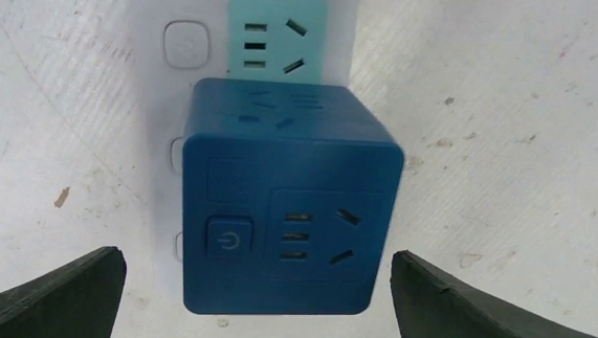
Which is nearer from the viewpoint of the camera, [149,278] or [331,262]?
[331,262]

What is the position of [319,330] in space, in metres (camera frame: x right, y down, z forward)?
(0.012, 0.096, 0.263)

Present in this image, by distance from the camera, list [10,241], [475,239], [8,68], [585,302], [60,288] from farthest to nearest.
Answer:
[585,302] > [475,239] > [10,241] > [8,68] > [60,288]

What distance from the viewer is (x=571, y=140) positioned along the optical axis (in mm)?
234

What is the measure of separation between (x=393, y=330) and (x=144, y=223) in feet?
0.527

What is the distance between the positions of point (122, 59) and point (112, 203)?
0.224 feet

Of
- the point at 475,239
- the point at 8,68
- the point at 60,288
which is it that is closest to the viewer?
the point at 60,288

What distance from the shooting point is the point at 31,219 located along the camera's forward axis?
0.207 metres

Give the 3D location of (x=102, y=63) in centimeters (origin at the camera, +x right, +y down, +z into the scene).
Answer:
(-8.1, -4.3, 18.5)

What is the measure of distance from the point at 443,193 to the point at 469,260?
1.95 inches

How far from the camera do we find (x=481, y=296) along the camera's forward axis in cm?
10.0

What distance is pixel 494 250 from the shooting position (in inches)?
10.09

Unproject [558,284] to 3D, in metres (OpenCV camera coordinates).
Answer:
(0.156, 0.069, 0.274)

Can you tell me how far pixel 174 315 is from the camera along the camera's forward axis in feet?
0.798

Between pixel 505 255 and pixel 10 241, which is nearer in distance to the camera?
pixel 10 241

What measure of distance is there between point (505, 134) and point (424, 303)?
0.457ft

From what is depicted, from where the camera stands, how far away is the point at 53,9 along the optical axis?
0.572ft

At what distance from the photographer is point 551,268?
26.8cm

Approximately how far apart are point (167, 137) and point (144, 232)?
5.2cm

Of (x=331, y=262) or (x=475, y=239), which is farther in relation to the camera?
(x=475, y=239)

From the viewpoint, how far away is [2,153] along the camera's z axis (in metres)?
0.193

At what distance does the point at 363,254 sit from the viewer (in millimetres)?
133

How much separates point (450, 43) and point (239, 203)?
0.436 feet
